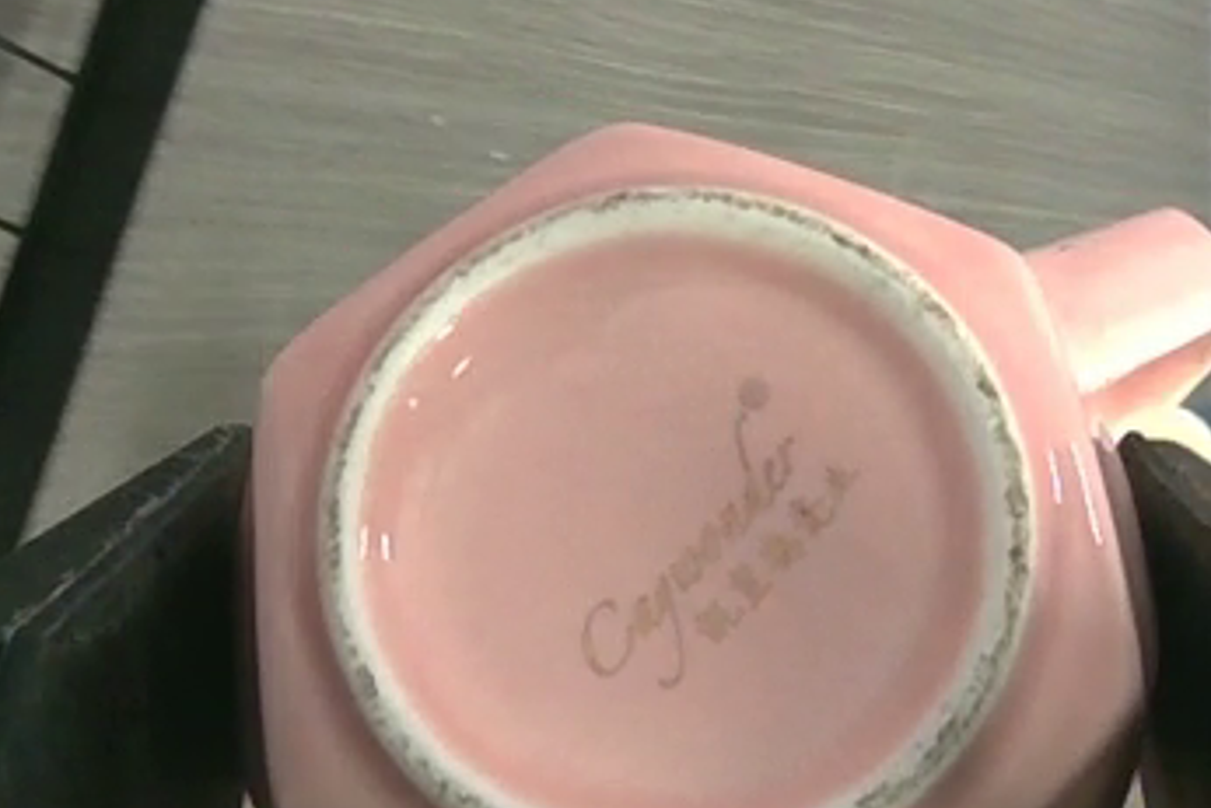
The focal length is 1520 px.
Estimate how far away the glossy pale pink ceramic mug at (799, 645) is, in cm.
10.5
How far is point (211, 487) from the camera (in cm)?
12.8
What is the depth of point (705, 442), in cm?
10.1
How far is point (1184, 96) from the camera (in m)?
0.703
